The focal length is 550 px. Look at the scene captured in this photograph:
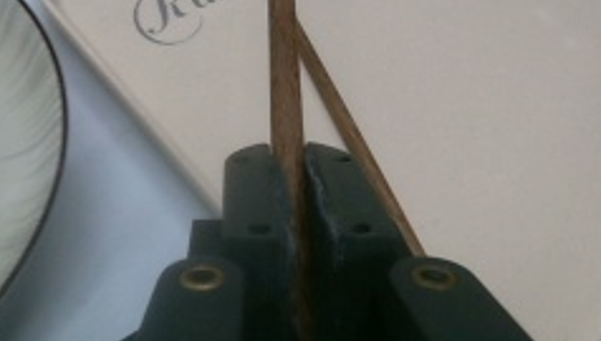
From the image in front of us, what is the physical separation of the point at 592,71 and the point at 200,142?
20.5 cm

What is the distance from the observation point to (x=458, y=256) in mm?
212

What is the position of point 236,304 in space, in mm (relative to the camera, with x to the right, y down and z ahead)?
(-8, 16, 65)

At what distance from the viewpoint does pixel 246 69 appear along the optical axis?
0.224 meters

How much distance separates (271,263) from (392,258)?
17 mm

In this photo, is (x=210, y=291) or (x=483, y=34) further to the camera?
(x=483, y=34)

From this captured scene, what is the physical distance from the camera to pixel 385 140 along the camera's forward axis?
227mm

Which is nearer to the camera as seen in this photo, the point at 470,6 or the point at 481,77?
the point at 481,77

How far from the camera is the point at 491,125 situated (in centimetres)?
25.0

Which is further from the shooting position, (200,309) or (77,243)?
(77,243)

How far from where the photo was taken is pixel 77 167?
0.601 feet

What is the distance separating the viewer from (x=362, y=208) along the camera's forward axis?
3.34 inches

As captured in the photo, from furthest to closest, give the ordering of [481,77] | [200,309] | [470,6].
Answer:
[470,6], [481,77], [200,309]

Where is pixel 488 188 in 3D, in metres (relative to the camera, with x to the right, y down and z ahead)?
(0.075, 0.007, 0.232)

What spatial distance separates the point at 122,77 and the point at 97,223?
0.060 m

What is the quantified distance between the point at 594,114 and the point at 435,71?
0.081m

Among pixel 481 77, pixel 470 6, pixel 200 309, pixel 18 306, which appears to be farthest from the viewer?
pixel 470 6

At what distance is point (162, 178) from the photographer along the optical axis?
0.629ft

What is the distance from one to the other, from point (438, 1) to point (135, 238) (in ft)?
0.633

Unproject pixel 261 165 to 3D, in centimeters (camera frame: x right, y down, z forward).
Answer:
(-0.7, -0.1, 10.0)

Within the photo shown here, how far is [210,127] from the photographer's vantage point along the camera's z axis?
205 mm

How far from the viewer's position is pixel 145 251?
17.7cm

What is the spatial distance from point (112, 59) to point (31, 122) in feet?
0.166
